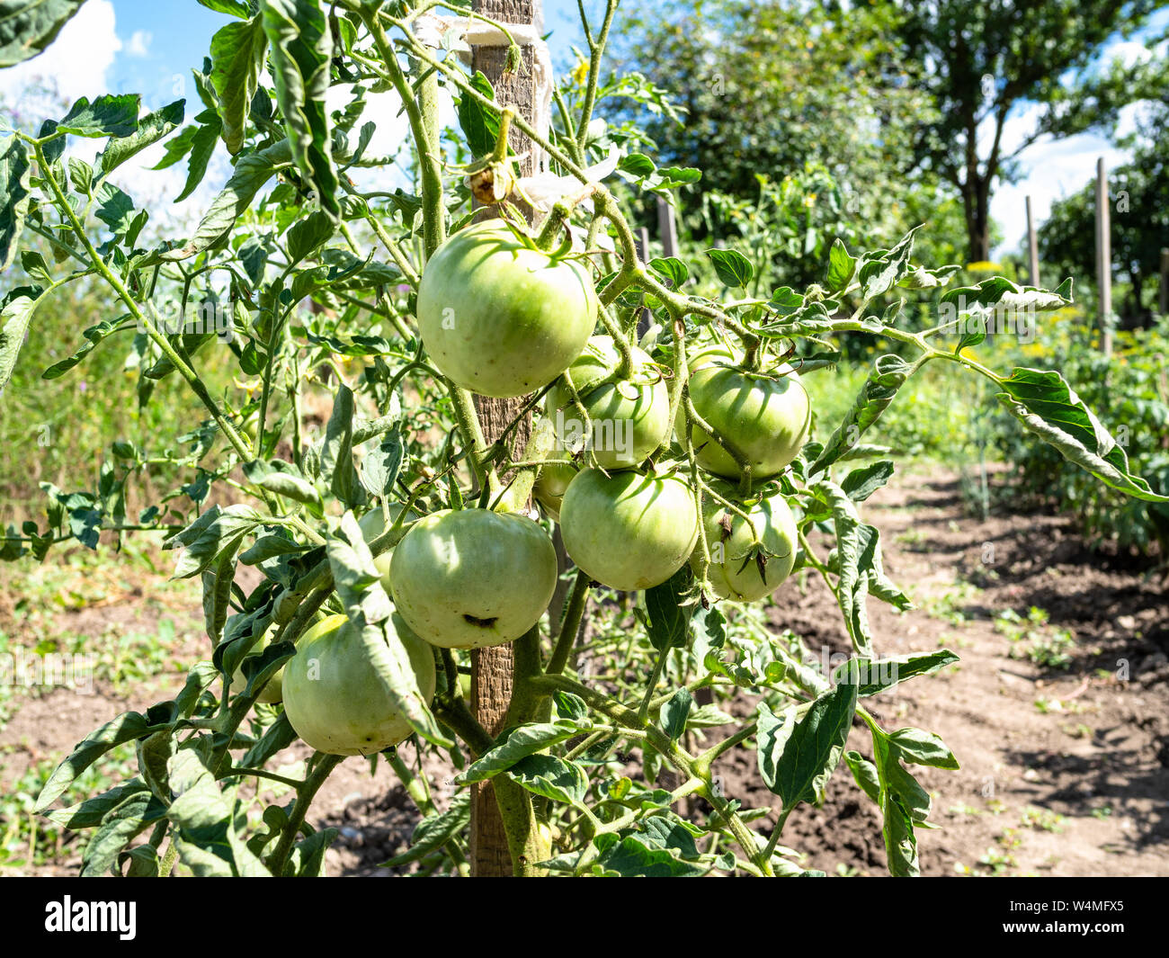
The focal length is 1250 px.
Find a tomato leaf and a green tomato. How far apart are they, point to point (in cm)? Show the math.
Tomato leaf: at (236, 74), depth ≈ 54.8 cm
Green tomato: at (504, 311), depth ≈ 55.2 cm
Gap in the image plane ≈ 15.7 cm
Depth gap = 55.2 - 54.8 = 0.4 cm
Distance = √(gap in the image plane² + depth gap²) = √(15.7² + 0.4²) = 15.7 cm
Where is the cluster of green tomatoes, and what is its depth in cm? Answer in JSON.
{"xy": [584, 487], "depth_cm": 63.6}
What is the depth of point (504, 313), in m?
0.552
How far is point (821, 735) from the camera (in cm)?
63.4
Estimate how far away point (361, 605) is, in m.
0.508
